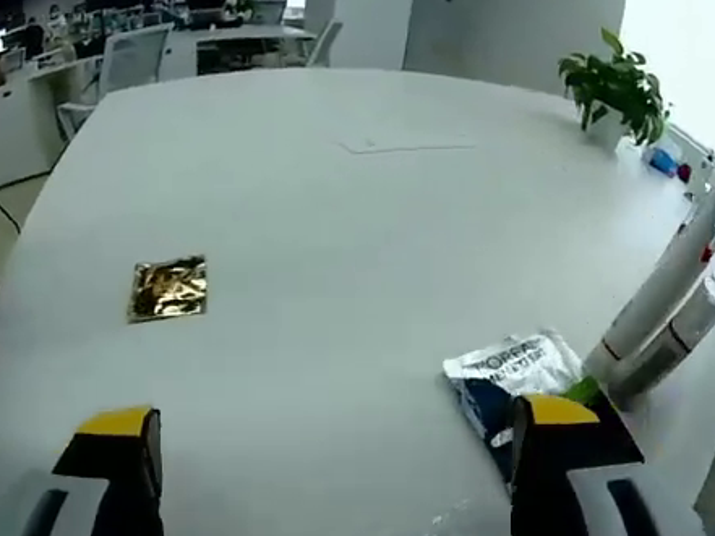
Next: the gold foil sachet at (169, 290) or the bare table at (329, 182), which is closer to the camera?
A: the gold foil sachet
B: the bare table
A
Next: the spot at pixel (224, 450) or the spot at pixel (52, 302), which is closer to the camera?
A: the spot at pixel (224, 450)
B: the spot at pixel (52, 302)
A
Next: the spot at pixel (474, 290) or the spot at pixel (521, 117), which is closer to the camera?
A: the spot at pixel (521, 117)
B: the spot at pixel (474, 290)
B
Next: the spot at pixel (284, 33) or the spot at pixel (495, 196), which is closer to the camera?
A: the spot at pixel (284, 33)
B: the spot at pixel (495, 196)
B
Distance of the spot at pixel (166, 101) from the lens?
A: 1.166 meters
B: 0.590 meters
B
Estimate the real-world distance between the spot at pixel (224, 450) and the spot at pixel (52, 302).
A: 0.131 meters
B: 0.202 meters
B
